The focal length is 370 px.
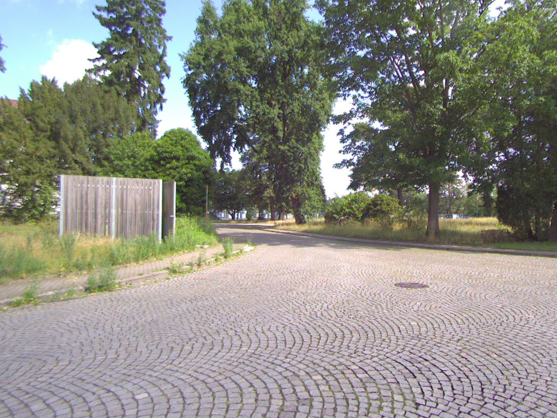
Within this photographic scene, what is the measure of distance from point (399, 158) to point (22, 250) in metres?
15.9

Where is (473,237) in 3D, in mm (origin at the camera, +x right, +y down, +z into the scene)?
(10548, 1470, 19407)

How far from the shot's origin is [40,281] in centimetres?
860

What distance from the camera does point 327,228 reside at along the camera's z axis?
29.3 metres

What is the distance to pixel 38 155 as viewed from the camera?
97.1ft

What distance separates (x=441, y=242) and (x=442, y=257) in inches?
265

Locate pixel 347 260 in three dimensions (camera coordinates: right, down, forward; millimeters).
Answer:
(2320, 1655, 12358)

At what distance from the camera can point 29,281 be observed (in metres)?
7.74

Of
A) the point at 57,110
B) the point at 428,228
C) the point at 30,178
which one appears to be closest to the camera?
the point at 428,228

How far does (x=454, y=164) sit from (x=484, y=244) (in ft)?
14.1

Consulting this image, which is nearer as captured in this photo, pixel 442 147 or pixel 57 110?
pixel 442 147

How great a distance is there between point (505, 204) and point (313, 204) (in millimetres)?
23283

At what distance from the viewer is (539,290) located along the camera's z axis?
718 cm

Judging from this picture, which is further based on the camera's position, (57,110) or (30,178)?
(57,110)

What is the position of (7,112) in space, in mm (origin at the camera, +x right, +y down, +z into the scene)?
(-19143, -6605, 28195)

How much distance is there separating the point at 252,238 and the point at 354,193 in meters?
16.5

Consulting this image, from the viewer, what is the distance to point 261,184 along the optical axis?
6555 centimetres

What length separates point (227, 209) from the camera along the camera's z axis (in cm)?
8014

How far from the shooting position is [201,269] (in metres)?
10.7

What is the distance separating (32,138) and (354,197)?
26.7 meters

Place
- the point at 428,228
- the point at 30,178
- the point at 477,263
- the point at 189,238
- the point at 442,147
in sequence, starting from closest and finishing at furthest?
the point at 477,263
the point at 189,238
the point at 442,147
the point at 428,228
the point at 30,178

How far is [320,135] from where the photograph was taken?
138 ft

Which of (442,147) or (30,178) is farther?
(30,178)
